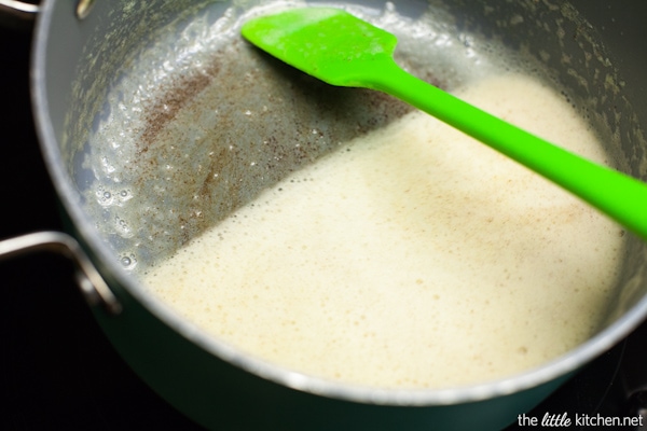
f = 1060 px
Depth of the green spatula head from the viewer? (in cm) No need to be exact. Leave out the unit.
52

